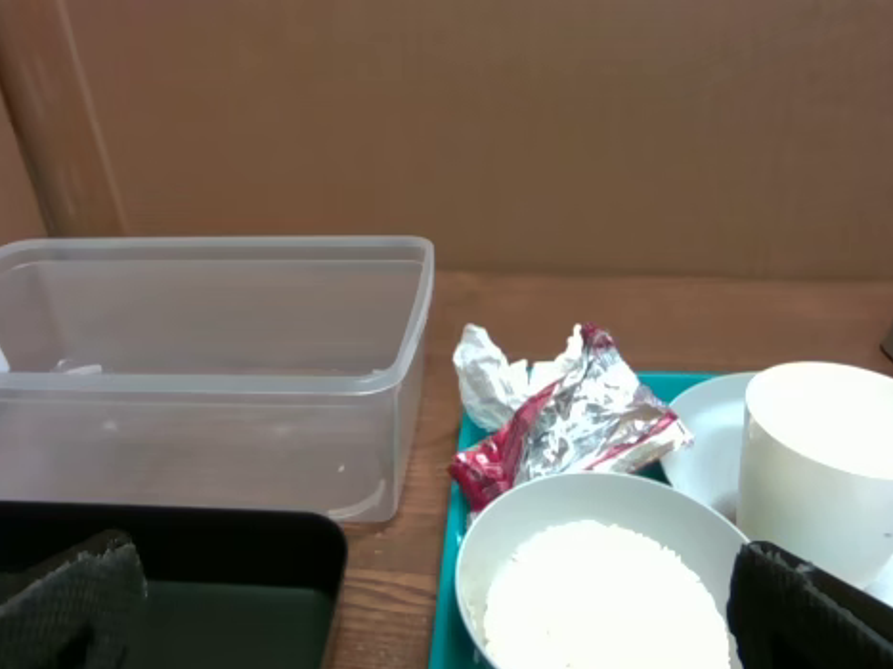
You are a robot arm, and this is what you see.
What's the spacing between the jaw tips and the cup at column 853, row 446? Round it. Write numbers in words.
twenty-five centimetres
In the left-right direction, how far is the small grey-white bowl at column 633, row 503 from the fingers? Round it. Write numbers in words.
nine centimetres right
Does the foil wrapper at column 591, row 423 lie closer than 12 centimetres to the tips of the claw?
no
From the fingertips, how far forward (along the gripper axis) is the small grey-white bowl at column 633, row 503? Round it. Write numbers in words.
fifteen centimetres
